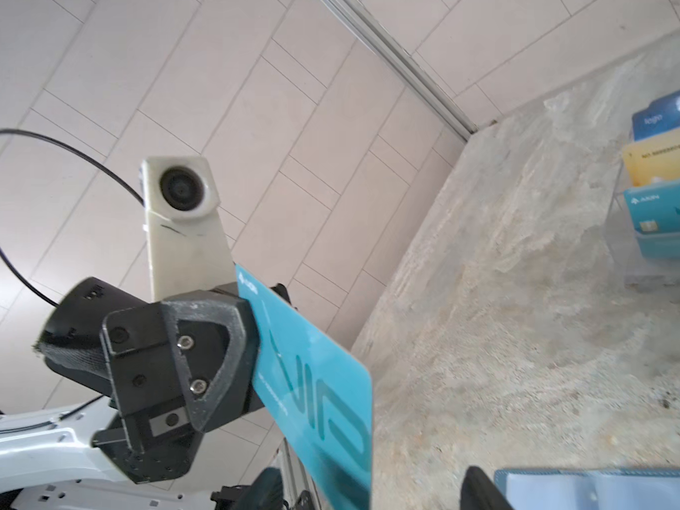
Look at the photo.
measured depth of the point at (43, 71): 635 mm
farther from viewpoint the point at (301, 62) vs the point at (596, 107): the point at (301, 62)
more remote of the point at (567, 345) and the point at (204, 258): the point at (567, 345)
